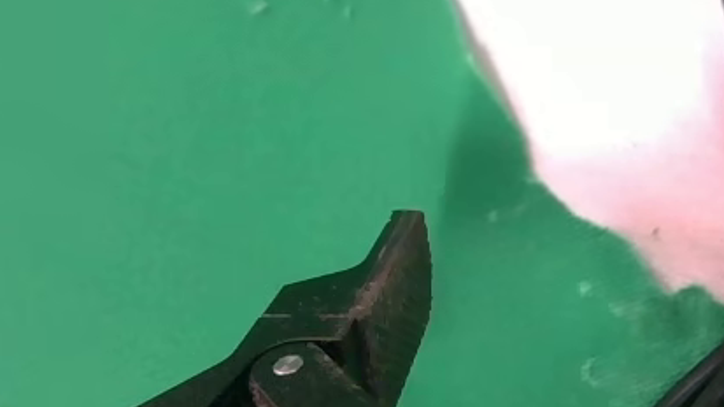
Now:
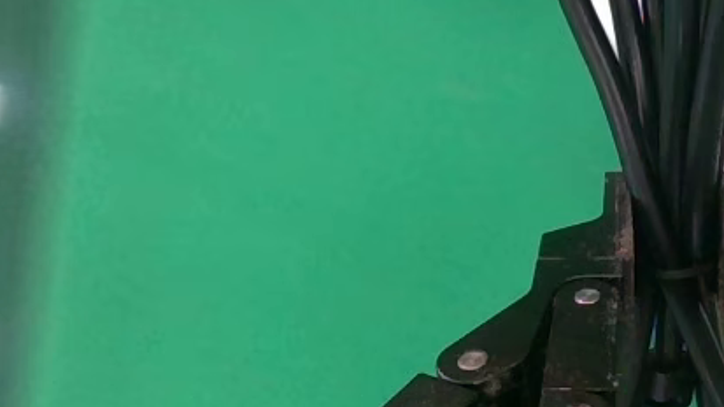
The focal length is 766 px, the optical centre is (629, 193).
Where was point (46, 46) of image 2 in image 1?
out of view
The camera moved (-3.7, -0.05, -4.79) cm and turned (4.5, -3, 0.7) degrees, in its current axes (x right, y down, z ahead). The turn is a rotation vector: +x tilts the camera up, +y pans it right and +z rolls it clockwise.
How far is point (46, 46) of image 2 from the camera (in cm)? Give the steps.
Same point in image 1: out of view, so can't triangulate
Depth by eye ≈ 32.6 cm
